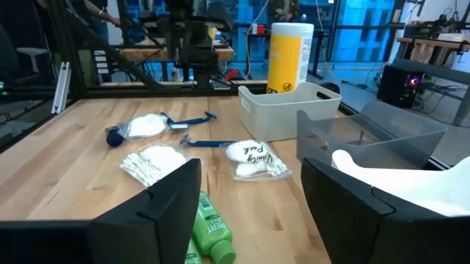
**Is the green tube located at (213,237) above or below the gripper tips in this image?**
Below.

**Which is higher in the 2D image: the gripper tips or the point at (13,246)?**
The gripper tips.

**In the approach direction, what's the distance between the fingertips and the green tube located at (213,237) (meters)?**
0.094 m.

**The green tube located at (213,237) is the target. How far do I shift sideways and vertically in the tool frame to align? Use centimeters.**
Left by 3.2 cm; down by 13.1 cm.

